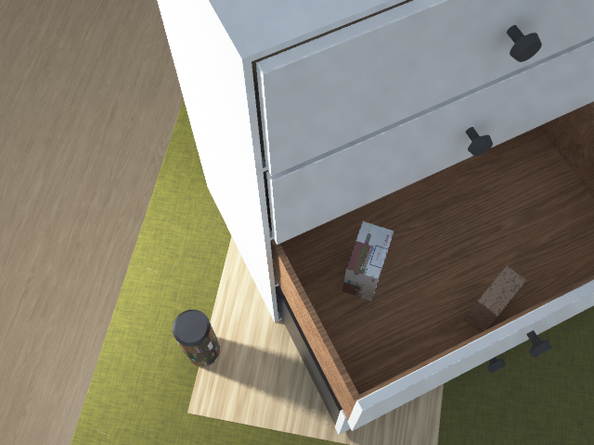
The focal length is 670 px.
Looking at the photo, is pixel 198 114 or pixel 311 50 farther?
pixel 198 114

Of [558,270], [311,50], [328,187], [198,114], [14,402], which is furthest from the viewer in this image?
[14,402]

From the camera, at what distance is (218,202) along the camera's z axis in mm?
1112

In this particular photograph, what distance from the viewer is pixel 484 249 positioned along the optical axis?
3.091ft

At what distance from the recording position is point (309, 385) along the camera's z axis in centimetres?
103.7

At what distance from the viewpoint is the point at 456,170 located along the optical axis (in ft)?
3.266

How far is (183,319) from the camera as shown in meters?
0.943

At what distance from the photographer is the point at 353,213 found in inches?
38.06

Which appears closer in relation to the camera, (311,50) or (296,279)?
(311,50)

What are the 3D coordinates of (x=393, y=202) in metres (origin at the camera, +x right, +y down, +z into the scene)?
(0.140, -0.029, 0.974)

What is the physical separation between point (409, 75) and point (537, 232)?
46.5cm

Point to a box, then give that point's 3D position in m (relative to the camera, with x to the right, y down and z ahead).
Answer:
[495,299], at (0.243, 0.095, 0.826)

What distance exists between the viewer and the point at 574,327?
3.522ft

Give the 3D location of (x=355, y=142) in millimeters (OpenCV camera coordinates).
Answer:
(56, -77, 649)

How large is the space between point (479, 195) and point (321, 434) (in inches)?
16.70

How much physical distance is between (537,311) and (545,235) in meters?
0.234

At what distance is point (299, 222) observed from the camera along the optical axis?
74.4 centimetres

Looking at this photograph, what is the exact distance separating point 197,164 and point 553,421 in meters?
0.718
